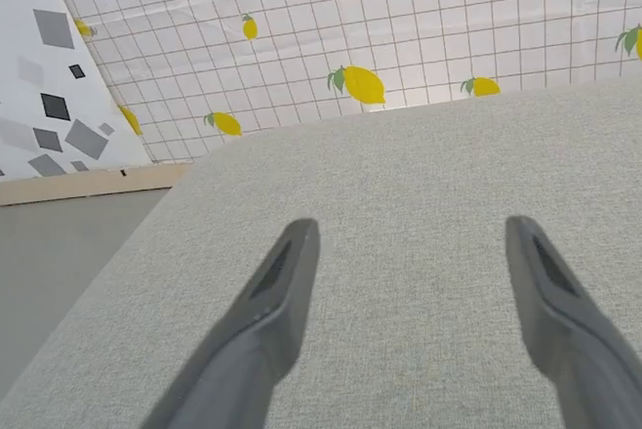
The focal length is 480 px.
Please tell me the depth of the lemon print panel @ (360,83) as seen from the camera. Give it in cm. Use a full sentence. The distance from the camera to the lemon print panel @ (360,83) is 102.6 cm.
